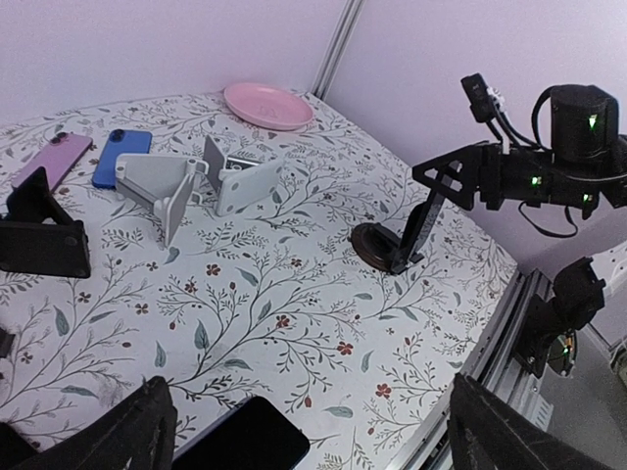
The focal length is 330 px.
1. how far is it the phone near (246,437) to the surface at (453,310)
In centimeters, please.
I get 33.5 cm.
2. What distance separates the phone near (246,437) from the camera (centimeters)?
The camera is 23.9 cm from the phone near (246,437).
3. Find the distance between the surface at (69,376) and the camera. In centimeters, please.
21.9 cm from the camera.
4. Is the surface at (535,414) less than 20 cm from the camera?
no
5. i need the depth for the surface at (566,347)
In centimeters, please.
The depth is 46.1 cm.
6. Quick one: the surface at (366,357) or the surface at (327,248), which is farther out from the camera?
The surface at (327,248) is the farther one.
